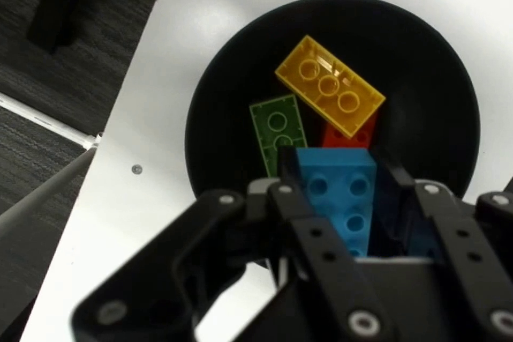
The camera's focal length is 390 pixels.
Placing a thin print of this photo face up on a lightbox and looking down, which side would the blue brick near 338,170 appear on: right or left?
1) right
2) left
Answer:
1
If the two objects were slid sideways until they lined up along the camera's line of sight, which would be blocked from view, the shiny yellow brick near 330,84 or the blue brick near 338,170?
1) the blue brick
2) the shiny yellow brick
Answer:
2
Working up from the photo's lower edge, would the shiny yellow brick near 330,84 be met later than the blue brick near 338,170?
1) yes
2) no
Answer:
1
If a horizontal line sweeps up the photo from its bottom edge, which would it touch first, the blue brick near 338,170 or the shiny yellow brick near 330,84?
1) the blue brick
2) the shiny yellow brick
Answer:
1
